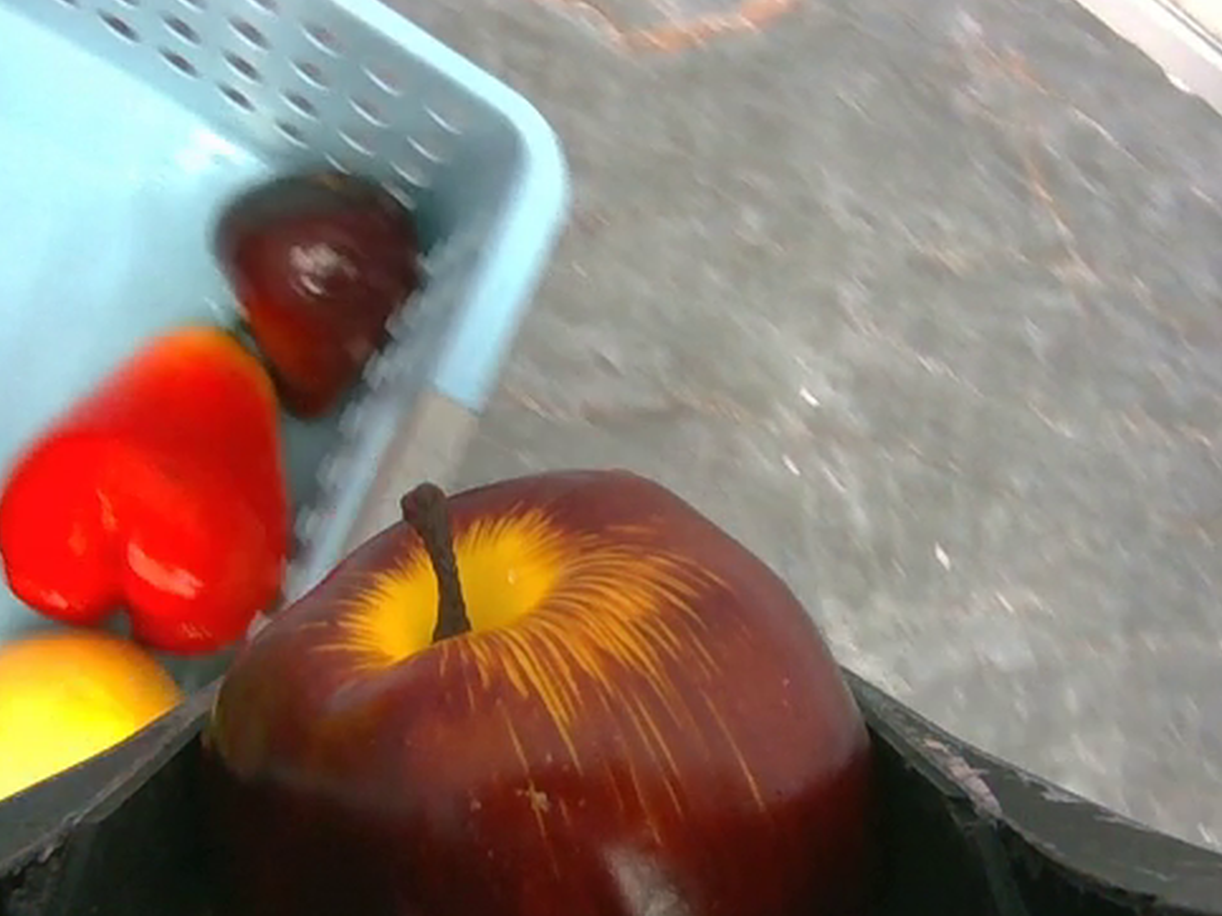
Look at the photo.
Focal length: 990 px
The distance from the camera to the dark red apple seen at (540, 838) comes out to 8.0 cm.
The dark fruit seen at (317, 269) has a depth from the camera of 23.2 cm.
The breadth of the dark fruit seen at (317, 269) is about 4.6 cm.
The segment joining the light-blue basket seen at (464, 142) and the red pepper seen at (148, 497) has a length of 10.5 cm.
